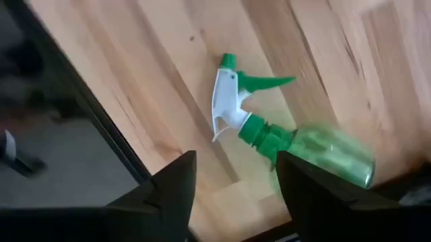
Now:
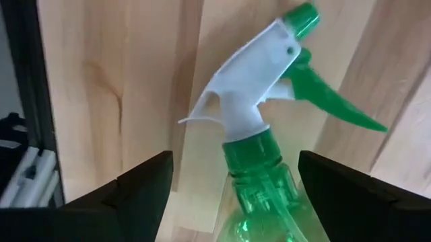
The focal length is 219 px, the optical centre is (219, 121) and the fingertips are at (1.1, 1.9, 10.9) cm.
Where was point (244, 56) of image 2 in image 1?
[217, 92]
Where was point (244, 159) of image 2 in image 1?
[250, 134]
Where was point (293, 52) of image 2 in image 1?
[234, 76]
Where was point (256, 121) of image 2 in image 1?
[243, 114]
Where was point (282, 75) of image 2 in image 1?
[238, 88]
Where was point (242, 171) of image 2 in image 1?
[253, 140]
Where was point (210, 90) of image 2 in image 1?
[215, 117]
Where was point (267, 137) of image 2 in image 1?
[253, 117]
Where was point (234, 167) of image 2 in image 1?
[250, 141]
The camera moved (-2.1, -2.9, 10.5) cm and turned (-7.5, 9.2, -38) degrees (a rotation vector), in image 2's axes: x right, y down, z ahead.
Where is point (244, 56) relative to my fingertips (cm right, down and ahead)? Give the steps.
In image 1: (217, 92)
Lens distortion: small
Corrected for the turn = (217, 92) rotated by (7.5, -9.2, 38) degrees = (212, 58)
Parallax in x = 212 - 244 = -32 px
Pixels from centre = 212 - 219 = -7 px
Depth = (focal length × move right - pixels from centre × move ahead) / parallax = (219 × (-2.1) - (-7) × 10.5) / (-32) = (-459.9 - (-73.5)) / (-32) = -386.4 / (-32) = 12.1 cm
Right of the camera = (x - centre x) × depth / focal length = (244 - 219) × 12.1 / 219 = 1.4 cm
Down from the camera = (y - centre y) × depth / focal length = (56 - 121) × 12.1 / 219 = -3.6 cm
From the fingertips = (right, down, depth) - fingertips = (1.4, -3.6, 12.1) - (1.1, 1.9, 10.9) = (0.3, -5.5, 1.2) cm
Between the fingers? no
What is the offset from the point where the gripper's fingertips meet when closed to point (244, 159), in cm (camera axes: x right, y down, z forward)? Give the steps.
In image 1: (250, 134)
Lens distortion: small
Corrected for the turn = (250, 134) rotated by (7.5, -9.2, 38) degrees = (212, 112)
Parallax in y = 112 - 159 = -47 px
Pixels from centre = 112 - 121 = -9 px
Depth = (focal length × move down - pixels from centre × move ahead) / parallax = (219 × (-2.9) - (-9) × 10.5) / (-47) = (-635.1 - (-94.5)) / (-47) = -540.6 / (-47) = 11.5 cm
Right of the camera = (x - centre x) × depth / focal length = (244 - 219) × 11.5 / 219 = 1.3 cm
Down from the camera = (y - centre y) × depth / focal length = (159 - 121) × 11.5 / 219 = 2.0 cm
From the fingertips = (right, down, depth) - fingertips = (1.3, 2.0, 11.5) - (1.1, 1.9, 10.9) = (0.2, 0.1, 0.6) cm
Between the fingers? yes
